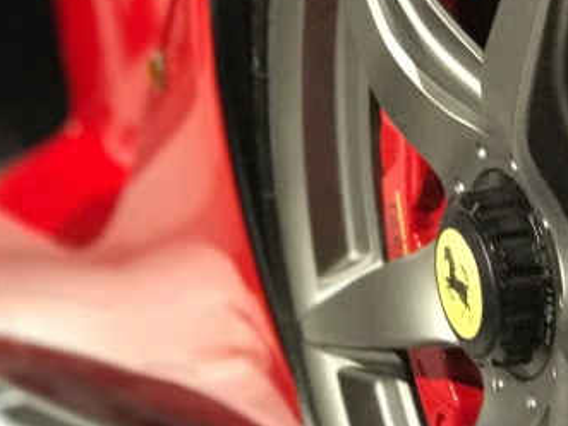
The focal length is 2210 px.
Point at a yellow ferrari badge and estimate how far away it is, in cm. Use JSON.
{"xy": [459, 284], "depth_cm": 91.2}
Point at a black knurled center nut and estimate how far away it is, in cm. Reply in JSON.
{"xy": [507, 272], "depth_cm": 87.2}
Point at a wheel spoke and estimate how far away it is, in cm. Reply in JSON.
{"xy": [393, 0], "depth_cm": 96.9}
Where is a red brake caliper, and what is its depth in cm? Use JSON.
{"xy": [426, 210], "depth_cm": 105.1}
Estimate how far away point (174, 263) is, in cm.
121.4
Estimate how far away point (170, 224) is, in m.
1.203
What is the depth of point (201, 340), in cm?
120.8
